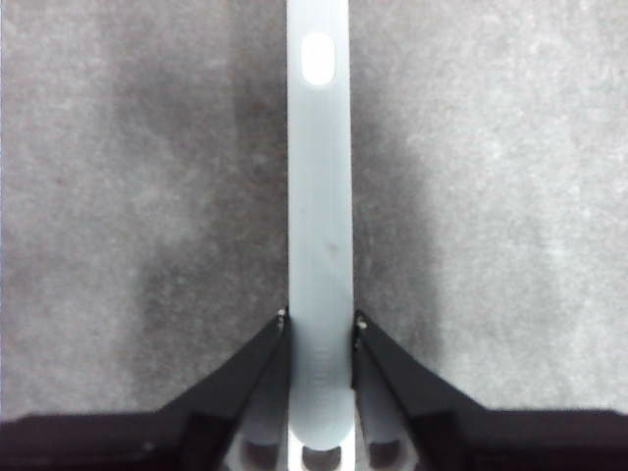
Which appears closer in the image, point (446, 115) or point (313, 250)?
point (313, 250)

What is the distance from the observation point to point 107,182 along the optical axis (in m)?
0.133

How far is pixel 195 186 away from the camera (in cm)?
13.7

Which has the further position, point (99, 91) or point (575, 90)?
point (575, 90)

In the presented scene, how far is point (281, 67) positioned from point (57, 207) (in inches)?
3.20

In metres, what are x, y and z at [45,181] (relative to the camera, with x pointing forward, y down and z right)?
(0.130, -0.016, -0.080)

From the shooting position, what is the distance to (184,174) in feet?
0.450

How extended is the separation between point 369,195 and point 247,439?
85 millimetres

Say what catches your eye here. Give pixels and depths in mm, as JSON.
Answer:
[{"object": "handle", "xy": [320, 246], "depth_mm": 117}]

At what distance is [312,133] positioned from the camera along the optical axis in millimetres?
118

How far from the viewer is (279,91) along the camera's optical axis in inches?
5.79

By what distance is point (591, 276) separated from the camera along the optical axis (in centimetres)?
15.5

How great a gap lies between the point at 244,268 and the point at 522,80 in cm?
12.1

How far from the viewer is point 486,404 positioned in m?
0.141

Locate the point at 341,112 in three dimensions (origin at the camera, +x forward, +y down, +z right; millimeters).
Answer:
(120, -33, 6)

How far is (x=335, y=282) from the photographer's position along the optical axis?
117 millimetres

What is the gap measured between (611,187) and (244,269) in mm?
135

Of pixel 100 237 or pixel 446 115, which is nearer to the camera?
pixel 100 237
